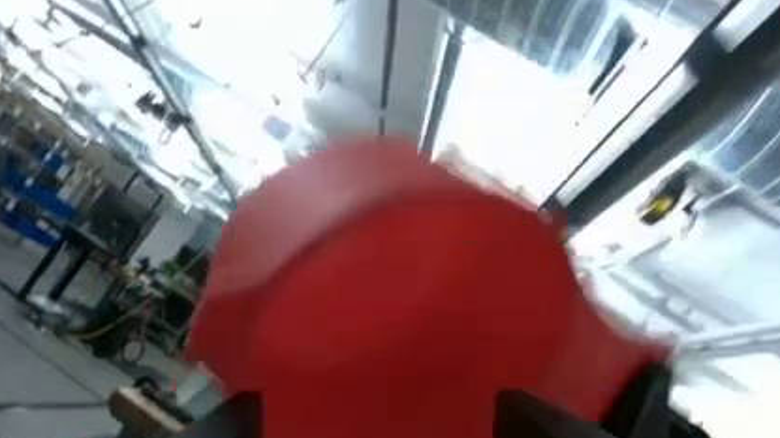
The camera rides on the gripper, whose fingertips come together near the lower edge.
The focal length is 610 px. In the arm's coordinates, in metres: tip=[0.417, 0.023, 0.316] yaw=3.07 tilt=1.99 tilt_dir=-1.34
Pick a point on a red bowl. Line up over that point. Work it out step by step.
Red bowl: at (382, 309)
Where the gripper would land: (387, 419)
Error right in the picture ~ -0.011 m
Error up in the picture ~ 0.006 m
Picture right, in the arm's axes = (cos(yaw), sin(yaw)) = (cos(3.07), sin(3.07)) = (-0.997, 0.072)
Picture up, in the arm's axes = (-sin(yaw), cos(yaw)) = (-0.072, -0.997)
Move = error right * picture right + error up * picture up = -0.011 * (-0.997, 0.072) + 0.006 * (-0.072, -0.997) = (0.011, -0.007) m
New position = tip + move = (0.417, 0.023) + (0.011, -0.007) = (0.428, 0.016) m
Length of the move = sqrt(0.011**2 + (-0.007)**2) = 0.013 m
Already lined up (within 0.02 m)? 0.013 < 0.02, so yes
